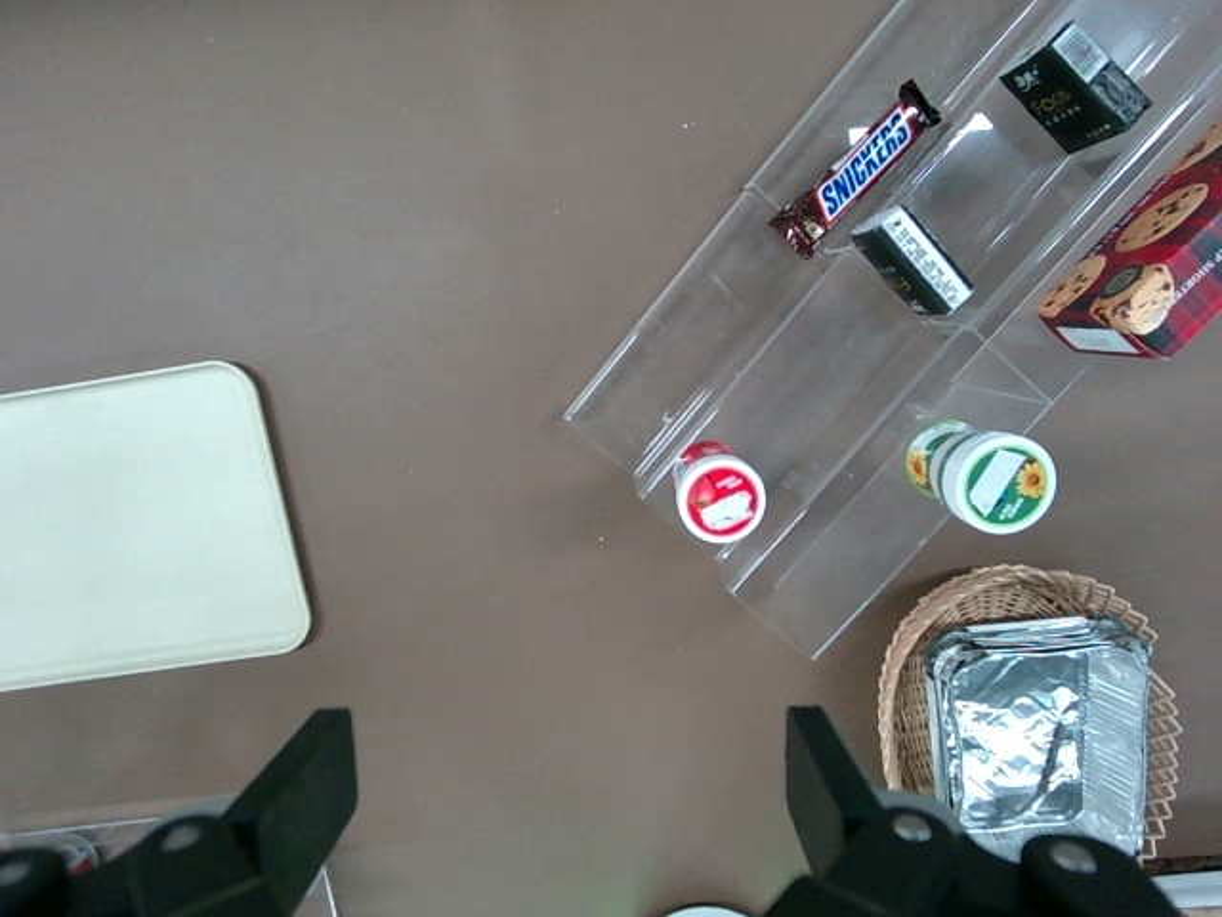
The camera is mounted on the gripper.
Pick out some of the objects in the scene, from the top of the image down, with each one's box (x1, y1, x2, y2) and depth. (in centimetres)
chocolate bar: [769, 80, 941, 258]; 49.1 cm
small black box: [852, 206, 972, 315]; 42.6 cm
white green plastic jar: [907, 422, 1056, 535]; 39.0 cm
red white plastic jar: [674, 441, 766, 544]; 41.5 cm
round wicker basket: [878, 565, 1182, 860]; 62.6 cm

